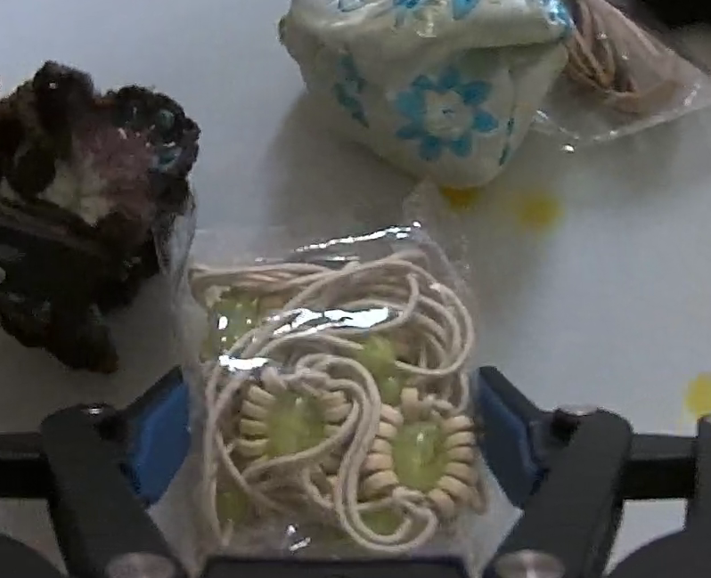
Tell me by how much the point at (85, 248) is farther from the camera than the point at (647, 459). No need to be exact. -> The depth of the point at (85, 248) minus the depth of the point at (647, 459) comes out to 8 cm.
Checking: how far is the point at (260, 74) from my camera right now? No need to be exact. -> Looking through the camera, the point at (260, 74) is about 24 cm away.
how far apart the point at (260, 74) and the point at (159, 184)
No need to be exact. -> The actual distance between the point at (260, 74) and the point at (159, 184) is close to 8 cm.
